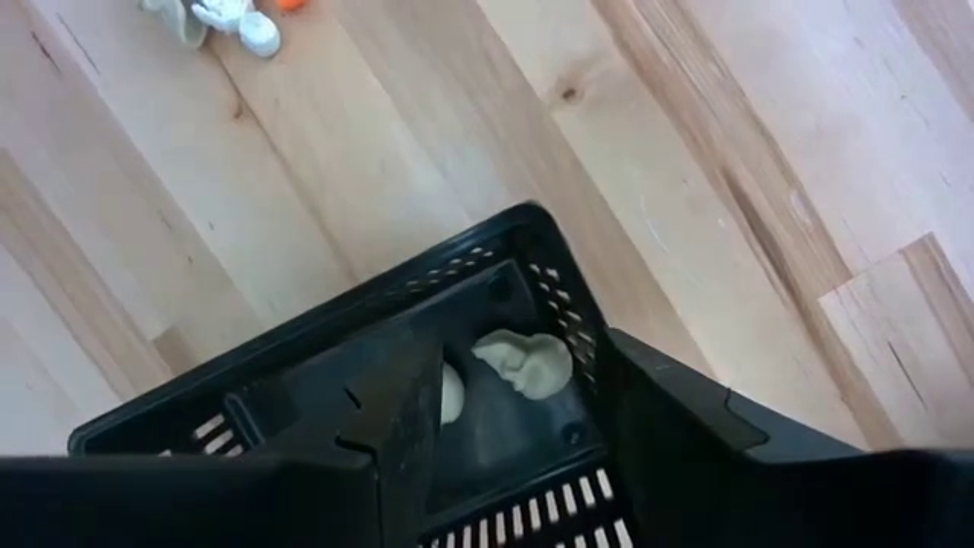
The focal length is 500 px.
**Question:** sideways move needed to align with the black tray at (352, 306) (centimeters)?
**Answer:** left by 4.6

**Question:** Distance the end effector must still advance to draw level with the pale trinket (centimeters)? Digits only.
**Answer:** 5.2

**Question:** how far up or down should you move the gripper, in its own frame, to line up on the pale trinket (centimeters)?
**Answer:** down by 3.3

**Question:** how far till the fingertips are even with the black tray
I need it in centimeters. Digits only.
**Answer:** 2.4

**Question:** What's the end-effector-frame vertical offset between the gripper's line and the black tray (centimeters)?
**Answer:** up by 0.1

